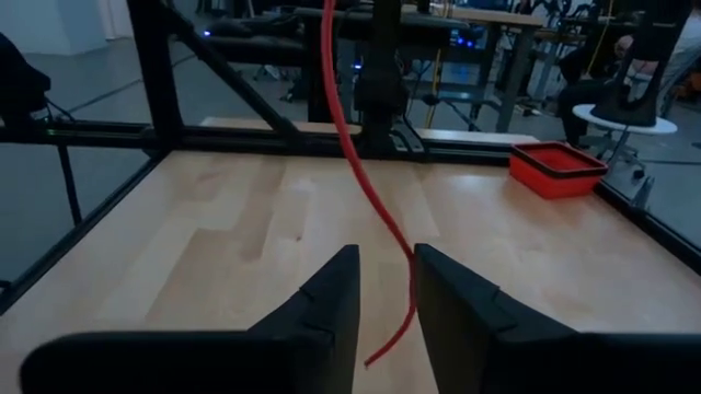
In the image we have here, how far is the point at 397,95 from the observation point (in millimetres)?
580

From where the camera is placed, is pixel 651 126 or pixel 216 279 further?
pixel 651 126

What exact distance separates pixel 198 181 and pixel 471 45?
10.196ft

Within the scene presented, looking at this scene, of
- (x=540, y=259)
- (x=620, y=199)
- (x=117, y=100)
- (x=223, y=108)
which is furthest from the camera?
(x=117, y=100)

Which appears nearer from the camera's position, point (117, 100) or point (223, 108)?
point (223, 108)

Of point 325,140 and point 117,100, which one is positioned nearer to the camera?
point 325,140

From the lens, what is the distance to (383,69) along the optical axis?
22.04 inches

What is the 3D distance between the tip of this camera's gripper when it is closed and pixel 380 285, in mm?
270

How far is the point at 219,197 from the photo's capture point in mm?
495

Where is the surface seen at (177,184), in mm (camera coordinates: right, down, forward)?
(-257, -22, 520)

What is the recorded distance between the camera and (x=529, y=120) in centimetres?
365.3

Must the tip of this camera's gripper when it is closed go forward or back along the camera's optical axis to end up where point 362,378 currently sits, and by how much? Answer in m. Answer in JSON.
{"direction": "forward", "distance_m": 0.169}

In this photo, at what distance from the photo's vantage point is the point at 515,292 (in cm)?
37.5

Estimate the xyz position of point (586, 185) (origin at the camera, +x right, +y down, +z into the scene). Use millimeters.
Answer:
(373, -23, 566)

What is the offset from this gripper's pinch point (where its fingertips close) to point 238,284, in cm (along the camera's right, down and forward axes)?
(-12.6, 6.6, 24.7)

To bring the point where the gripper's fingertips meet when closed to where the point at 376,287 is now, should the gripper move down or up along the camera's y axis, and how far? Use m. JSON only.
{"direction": "down", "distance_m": 0.071}

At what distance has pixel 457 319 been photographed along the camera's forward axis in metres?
0.072

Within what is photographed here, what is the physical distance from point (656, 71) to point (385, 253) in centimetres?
175.1

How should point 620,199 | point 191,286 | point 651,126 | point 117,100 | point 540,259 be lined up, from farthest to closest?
point 117,100, point 651,126, point 620,199, point 540,259, point 191,286

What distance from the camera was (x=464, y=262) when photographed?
0.412m

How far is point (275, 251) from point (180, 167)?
27.0 centimetres

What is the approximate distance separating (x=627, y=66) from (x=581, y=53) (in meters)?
2.573

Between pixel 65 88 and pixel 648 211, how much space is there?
14.016ft

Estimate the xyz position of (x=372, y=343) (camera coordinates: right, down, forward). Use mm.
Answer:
(17, 124, 307)

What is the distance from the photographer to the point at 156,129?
1.967 ft

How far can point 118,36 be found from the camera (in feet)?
16.246

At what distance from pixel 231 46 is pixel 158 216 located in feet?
2.161
